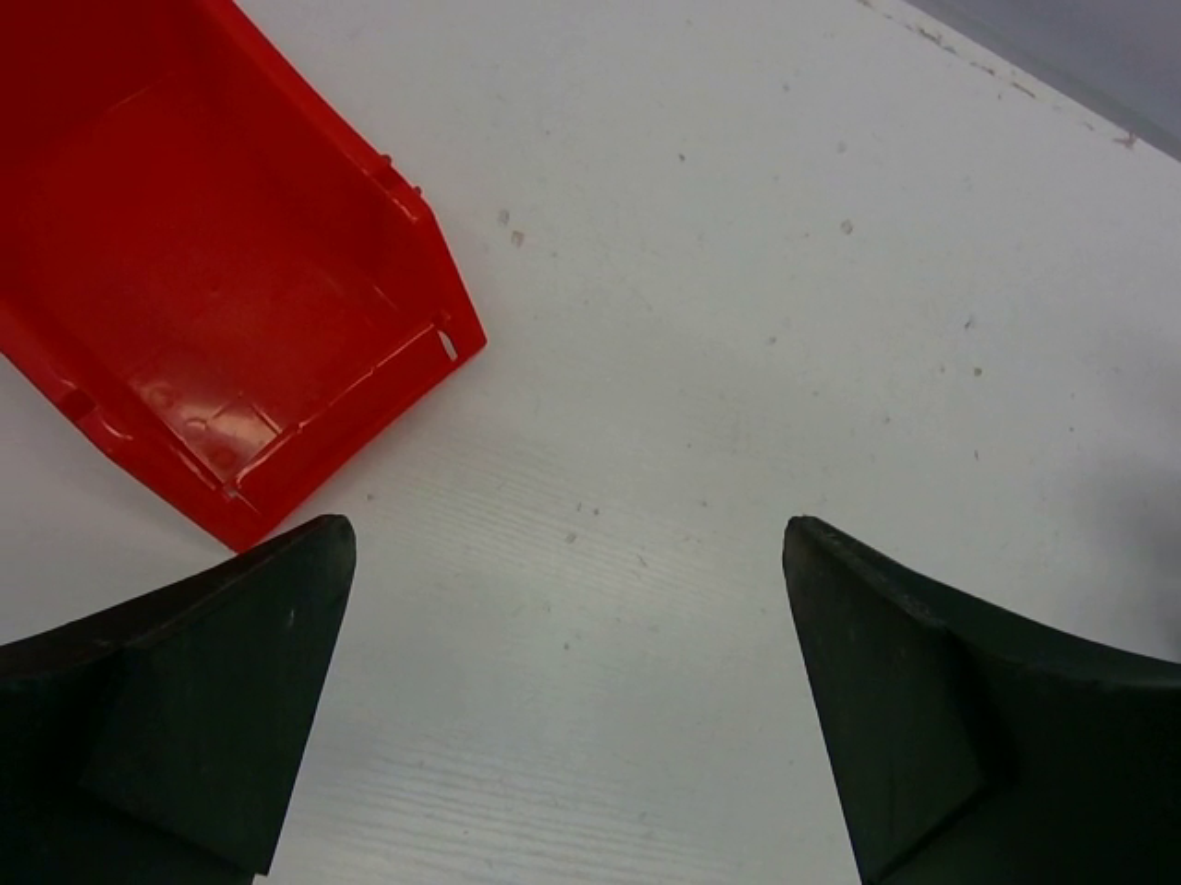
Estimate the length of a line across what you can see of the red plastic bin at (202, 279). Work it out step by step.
True size ≈ 12.2 cm
Edges: (33, 382), (318, 97)
Apparent size = √((318 − 33)² + (382 − 97)²) = 403 px
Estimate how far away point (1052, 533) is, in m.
0.398
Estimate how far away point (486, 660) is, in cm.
29.5
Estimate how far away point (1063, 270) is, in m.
0.435
